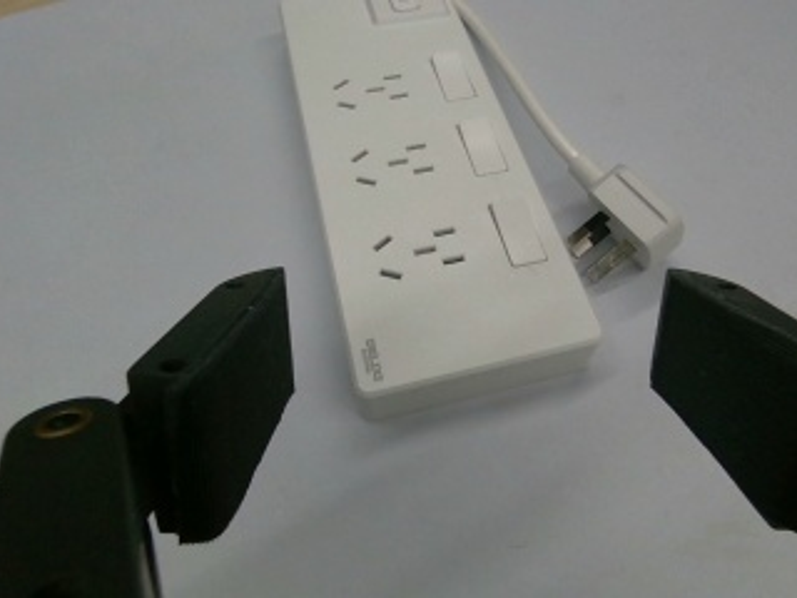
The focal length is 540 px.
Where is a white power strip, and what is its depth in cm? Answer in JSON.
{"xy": [469, 317], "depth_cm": 18.7}
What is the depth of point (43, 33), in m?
0.291
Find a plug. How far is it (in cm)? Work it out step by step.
Pixel: (633, 218)
Edges: (589, 220), (681, 223)
Span in the image = √((681 - 589)² + (223 - 220)²) = 92 px
True span ≈ 3.4 cm
Distance from the camera = focal length · true span / span in the image = 540 · 3.4 / 92 = 20.0 cm
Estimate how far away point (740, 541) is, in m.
0.176
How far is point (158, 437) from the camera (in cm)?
6.8
